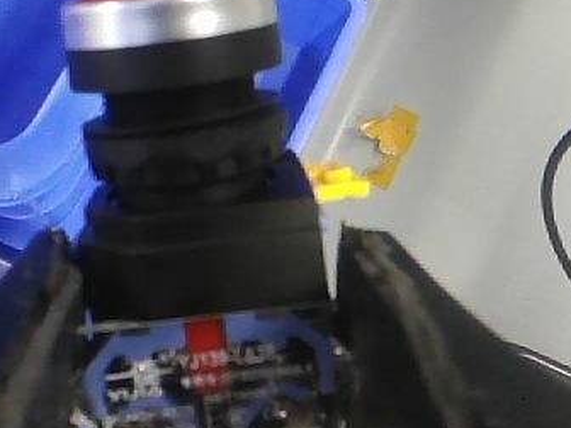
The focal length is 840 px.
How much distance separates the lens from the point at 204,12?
0.10 meters

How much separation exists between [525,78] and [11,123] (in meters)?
0.87

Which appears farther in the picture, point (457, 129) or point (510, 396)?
point (457, 129)

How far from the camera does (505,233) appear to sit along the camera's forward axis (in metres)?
1.08

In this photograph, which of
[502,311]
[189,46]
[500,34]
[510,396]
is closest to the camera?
[510,396]

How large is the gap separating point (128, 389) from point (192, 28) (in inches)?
1.94

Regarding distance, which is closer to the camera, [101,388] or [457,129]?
[101,388]

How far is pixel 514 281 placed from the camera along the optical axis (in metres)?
1.06

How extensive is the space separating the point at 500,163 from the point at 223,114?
1027 millimetres

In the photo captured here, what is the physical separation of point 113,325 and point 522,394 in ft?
0.18

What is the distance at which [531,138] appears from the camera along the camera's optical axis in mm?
1108

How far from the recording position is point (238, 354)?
115 mm

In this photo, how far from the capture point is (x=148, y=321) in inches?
4.40

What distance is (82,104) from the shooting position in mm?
243

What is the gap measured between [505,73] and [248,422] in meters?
1.07

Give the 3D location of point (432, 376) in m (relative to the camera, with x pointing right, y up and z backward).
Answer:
(0.013, -0.014, -0.080)

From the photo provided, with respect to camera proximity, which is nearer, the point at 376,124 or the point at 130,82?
the point at 130,82

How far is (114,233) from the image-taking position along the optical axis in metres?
0.11

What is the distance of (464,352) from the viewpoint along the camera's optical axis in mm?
85

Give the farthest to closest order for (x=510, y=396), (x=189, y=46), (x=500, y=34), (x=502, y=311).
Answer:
(x=500, y=34)
(x=502, y=311)
(x=189, y=46)
(x=510, y=396)

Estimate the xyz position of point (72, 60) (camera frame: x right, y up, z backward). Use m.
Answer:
(-0.029, 0.021, -0.111)

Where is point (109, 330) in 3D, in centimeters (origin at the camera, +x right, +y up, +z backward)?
(-2.3, -1.5, -11.2)
